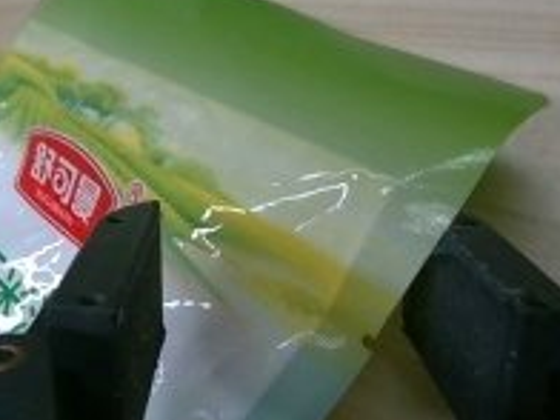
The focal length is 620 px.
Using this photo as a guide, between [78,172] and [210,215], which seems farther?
[78,172]

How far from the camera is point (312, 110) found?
11.0 centimetres

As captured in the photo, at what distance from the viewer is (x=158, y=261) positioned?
0.294 ft

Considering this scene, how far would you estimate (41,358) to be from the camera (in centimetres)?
6.4

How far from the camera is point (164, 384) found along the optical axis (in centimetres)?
10.7

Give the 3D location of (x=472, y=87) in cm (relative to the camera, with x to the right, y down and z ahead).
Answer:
(3.1, -2.0, 10.3)

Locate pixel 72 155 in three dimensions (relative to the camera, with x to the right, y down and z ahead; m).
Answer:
(-0.046, -0.012, 0.133)

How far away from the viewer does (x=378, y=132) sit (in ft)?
0.338

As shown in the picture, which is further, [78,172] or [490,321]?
[78,172]

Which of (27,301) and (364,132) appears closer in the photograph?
(364,132)

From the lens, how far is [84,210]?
129mm

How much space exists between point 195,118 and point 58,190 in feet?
0.124

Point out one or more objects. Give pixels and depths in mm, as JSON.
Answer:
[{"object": "green snack bag", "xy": [227, 175], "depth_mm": 113}]

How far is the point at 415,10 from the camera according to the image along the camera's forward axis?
0.142 metres

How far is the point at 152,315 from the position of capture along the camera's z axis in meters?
0.086

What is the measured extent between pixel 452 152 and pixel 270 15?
53 millimetres
